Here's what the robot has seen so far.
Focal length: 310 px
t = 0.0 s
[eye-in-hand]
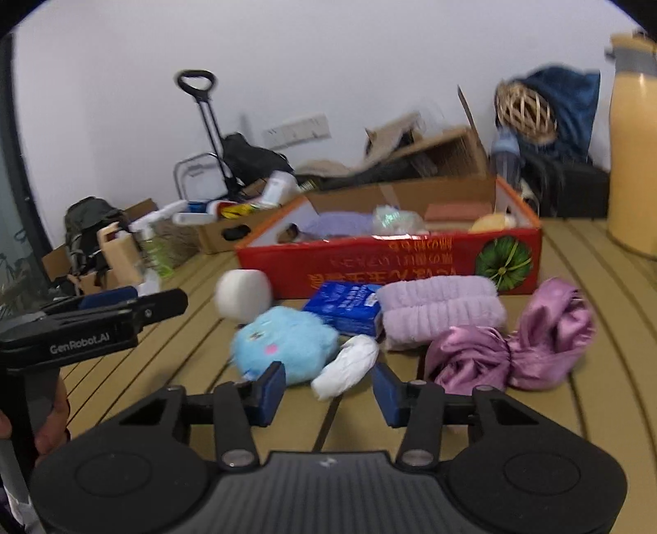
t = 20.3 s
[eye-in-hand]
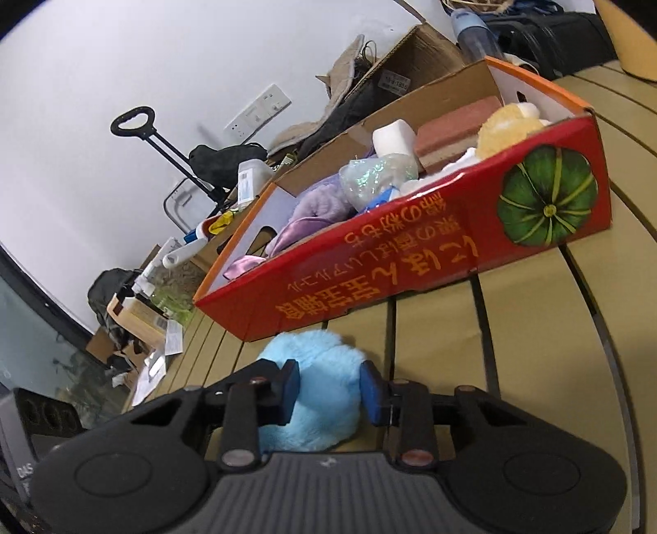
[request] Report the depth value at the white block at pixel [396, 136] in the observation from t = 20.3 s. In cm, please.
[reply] about 25.4 cm
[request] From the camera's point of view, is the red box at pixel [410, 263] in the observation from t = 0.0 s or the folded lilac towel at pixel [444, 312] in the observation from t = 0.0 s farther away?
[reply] the red box
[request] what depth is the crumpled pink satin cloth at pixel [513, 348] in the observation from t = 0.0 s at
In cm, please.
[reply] about 17.0 cm
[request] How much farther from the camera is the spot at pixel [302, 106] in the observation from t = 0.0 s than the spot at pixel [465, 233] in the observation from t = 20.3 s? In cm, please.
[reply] 77.9 cm
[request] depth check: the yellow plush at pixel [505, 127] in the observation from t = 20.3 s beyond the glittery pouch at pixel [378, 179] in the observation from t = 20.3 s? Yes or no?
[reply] no
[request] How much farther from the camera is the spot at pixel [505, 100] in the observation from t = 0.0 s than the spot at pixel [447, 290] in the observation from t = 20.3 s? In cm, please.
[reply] 44.7 cm
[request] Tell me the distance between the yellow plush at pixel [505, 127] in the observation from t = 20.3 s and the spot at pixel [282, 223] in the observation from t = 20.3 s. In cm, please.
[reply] about 28.6 cm
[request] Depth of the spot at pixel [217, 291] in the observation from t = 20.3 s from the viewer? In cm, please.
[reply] about 24.0 cm
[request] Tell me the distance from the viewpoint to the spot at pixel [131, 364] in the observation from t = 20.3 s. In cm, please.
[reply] about 113.6 cm
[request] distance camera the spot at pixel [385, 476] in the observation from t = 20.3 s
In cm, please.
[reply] about 5.1 cm
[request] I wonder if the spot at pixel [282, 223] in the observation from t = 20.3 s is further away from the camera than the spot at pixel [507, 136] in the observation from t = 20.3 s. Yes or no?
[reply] yes
